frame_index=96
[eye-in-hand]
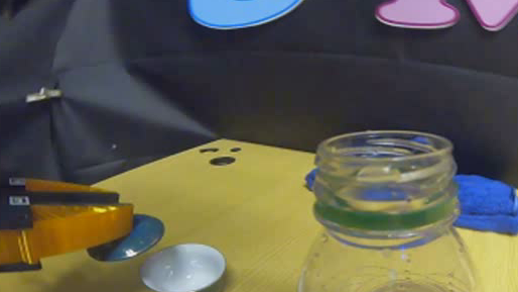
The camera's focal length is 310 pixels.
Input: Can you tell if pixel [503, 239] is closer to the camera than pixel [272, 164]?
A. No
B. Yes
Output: B. Yes
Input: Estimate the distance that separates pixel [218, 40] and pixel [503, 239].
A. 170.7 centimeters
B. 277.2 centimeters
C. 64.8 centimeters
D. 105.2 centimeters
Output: C. 64.8 centimeters
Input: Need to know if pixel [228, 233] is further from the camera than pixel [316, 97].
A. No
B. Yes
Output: A. No
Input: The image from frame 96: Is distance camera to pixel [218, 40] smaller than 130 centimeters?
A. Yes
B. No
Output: A. Yes
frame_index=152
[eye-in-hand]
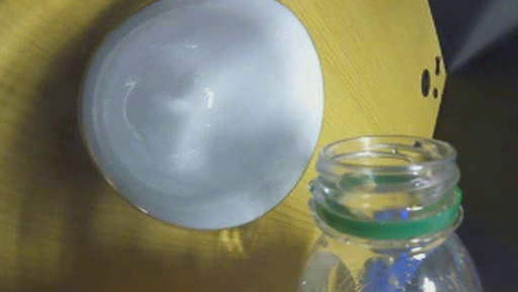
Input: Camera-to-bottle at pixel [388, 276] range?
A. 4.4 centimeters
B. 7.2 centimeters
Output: B. 7.2 centimeters
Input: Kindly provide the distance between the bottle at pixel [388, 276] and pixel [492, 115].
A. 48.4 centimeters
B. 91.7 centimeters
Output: A. 48.4 centimeters
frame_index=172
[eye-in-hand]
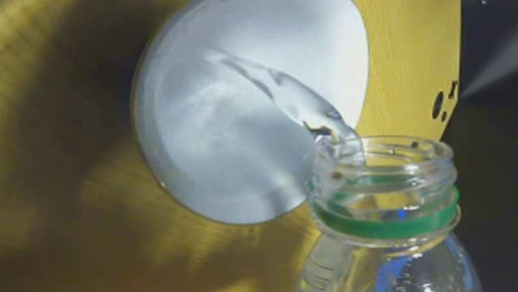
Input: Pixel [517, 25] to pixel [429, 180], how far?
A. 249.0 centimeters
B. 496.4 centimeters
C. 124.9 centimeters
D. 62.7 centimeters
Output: D. 62.7 centimeters
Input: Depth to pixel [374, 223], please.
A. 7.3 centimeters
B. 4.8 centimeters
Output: A. 7.3 centimeters
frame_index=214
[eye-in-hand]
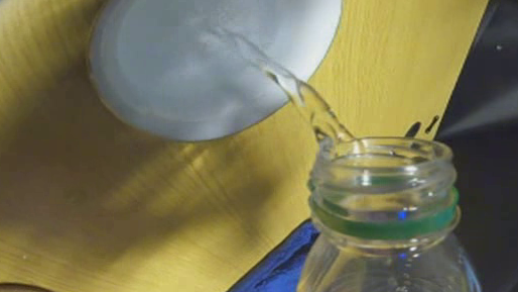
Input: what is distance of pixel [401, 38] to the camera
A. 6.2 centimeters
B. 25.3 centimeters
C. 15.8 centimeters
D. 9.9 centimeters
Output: B. 25.3 centimeters
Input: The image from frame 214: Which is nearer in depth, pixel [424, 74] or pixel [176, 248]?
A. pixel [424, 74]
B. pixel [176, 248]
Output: B. pixel [176, 248]
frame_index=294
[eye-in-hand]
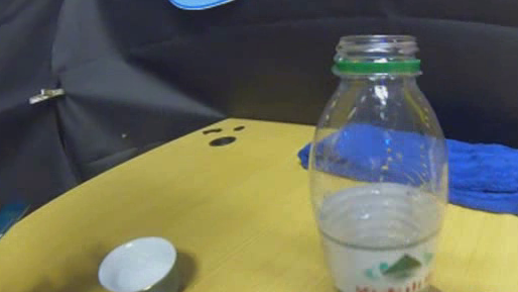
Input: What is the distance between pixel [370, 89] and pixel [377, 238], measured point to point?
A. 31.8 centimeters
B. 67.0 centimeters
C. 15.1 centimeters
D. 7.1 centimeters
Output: D. 7.1 centimeters
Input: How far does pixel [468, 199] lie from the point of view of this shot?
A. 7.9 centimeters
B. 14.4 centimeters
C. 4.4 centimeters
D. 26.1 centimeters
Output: D. 26.1 centimeters
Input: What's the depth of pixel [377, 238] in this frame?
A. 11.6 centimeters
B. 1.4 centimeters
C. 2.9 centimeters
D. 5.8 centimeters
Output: A. 11.6 centimeters
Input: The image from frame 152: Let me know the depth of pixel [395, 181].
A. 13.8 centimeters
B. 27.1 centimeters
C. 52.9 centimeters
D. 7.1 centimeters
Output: D. 7.1 centimeters
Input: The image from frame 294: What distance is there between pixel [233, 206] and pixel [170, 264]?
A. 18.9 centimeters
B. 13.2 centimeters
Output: B. 13.2 centimeters
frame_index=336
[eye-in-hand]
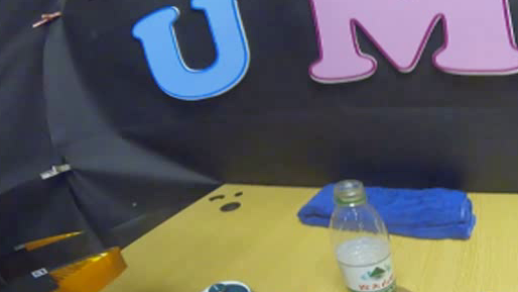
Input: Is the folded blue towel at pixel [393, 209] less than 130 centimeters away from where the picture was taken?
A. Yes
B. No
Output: A. Yes
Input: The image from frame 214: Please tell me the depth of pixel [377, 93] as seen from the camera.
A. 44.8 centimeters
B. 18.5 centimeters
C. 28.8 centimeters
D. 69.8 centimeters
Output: C. 28.8 centimeters
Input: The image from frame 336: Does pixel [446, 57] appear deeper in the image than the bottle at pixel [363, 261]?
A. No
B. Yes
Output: B. Yes
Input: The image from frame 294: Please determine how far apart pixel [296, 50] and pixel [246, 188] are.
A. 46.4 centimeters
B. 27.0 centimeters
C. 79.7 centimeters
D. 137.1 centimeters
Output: B. 27.0 centimeters
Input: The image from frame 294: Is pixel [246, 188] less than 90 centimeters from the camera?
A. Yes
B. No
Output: A. Yes
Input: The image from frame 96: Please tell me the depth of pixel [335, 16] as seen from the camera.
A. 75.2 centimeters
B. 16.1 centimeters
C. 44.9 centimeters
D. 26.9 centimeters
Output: C. 44.9 centimeters
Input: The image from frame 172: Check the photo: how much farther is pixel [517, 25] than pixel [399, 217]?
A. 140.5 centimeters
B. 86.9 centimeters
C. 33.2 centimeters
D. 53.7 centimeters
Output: C. 33.2 centimeters
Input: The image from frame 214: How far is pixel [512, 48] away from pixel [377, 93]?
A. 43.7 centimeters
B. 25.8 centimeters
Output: A. 43.7 centimeters
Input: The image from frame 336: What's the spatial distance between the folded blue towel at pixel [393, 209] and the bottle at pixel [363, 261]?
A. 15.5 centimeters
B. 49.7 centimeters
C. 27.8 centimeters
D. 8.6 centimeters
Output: C. 27.8 centimeters
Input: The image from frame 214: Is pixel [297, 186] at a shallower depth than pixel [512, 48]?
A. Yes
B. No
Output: A. Yes
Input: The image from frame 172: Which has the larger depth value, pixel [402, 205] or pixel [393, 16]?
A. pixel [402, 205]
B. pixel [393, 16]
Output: B. pixel [393, 16]
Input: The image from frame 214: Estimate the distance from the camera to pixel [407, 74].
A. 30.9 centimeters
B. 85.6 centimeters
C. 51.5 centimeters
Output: A. 30.9 centimeters
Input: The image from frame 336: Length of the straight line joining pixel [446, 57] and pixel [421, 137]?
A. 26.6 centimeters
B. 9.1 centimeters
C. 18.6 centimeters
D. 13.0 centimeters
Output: C. 18.6 centimeters
